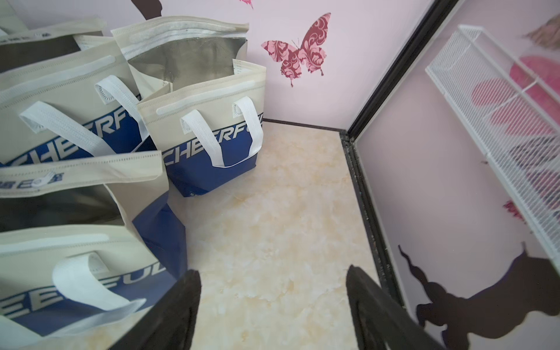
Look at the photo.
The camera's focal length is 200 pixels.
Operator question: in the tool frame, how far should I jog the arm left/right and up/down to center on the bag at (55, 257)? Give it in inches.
The gripper should go 8.1 in to the left and 2.6 in down.
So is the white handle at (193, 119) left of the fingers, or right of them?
Easy: left.
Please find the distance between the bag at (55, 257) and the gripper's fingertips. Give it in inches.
8.9 in away.
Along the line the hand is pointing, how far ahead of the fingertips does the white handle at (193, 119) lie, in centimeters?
Estimated 22.5 cm.
